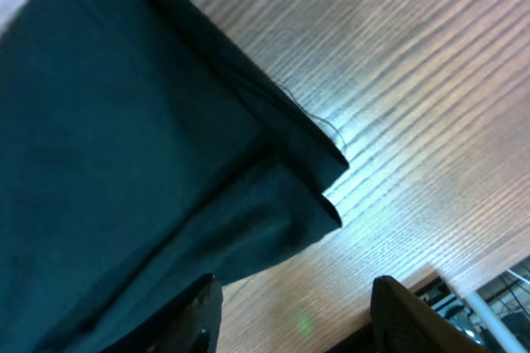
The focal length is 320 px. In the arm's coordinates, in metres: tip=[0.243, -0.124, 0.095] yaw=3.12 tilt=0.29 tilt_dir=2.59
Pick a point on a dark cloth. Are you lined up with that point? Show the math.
Dark cloth: pixel (162, 167)
Where the gripper would land: (251, 141)
Offset right in the image ≈ -0.049 m
Offset up in the image ≈ -0.010 m
Image right, in the arm's axes = (cos(yaw), sin(yaw)) = (cos(3.12), sin(3.12)) = (-1.000, 0.022)
Image up, in the arm's axes = (-sin(yaw), cos(yaw)) = (-0.022, -1.000)
Move = offset right * image right + offset up * image up = -0.049 * (-1.000, 0.022) + (-0.010) * (-0.022, -1.000) = (0.049, 0.009) m
Goal = tip + move = (0.243, -0.124) + (0.049, 0.009) = (0.292, -0.115) m
Distance to move = sqrt(0.049^2 + 0.009^2) = 0.050 m
Lined up (within 0.02 m)? 0.050 >= 0.02, so no
